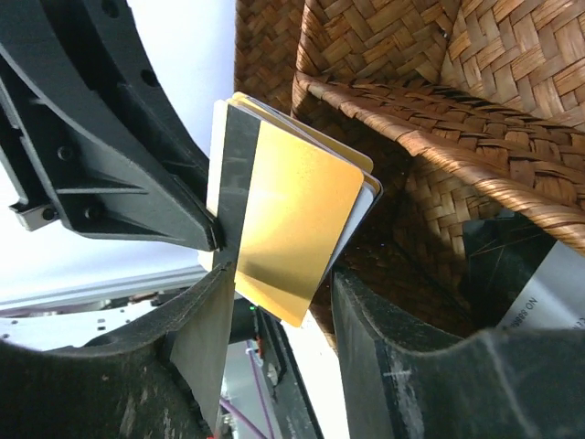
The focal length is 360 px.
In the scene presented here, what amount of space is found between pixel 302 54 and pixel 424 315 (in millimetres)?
134

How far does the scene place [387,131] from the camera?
0.342ft

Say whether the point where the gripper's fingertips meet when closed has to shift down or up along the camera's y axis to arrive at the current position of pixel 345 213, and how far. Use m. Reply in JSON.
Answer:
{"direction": "up", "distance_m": 0.022}

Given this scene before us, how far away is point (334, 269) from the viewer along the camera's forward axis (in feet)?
0.438

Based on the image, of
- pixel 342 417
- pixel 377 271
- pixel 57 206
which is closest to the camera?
pixel 57 206

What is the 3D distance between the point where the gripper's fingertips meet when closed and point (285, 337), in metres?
0.329

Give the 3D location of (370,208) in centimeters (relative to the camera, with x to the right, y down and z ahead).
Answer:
(2.4, -0.4, 11.3)

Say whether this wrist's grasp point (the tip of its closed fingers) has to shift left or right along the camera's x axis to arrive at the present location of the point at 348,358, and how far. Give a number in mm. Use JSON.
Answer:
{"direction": "right", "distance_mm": 21}

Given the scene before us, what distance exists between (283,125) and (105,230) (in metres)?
0.105

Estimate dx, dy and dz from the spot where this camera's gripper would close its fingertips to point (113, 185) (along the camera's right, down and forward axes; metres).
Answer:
(-0.072, -0.035, 0.004)

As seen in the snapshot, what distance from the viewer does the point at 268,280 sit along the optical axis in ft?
0.475

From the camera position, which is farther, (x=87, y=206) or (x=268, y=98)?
(x=268, y=98)

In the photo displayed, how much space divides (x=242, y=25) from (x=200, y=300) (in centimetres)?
20.3

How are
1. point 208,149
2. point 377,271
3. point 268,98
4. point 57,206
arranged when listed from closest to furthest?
point 57,206
point 377,271
point 268,98
point 208,149

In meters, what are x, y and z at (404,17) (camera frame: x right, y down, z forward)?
(0.049, -0.092, 0.160)

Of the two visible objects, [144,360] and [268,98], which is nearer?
[144,360]

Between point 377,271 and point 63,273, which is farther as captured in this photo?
point 63,273

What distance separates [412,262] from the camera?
214mm

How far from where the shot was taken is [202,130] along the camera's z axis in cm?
60.0

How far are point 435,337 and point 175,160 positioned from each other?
0.130 m

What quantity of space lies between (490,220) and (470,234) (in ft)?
0.043

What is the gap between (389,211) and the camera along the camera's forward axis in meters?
0.222

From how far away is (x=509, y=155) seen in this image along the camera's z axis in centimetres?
9.1

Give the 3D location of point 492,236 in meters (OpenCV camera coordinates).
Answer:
(0.087, 0.006, 0.157)

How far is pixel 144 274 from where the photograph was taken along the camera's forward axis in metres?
0.786

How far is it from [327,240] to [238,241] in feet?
0.128

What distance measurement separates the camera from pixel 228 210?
0.137 metres
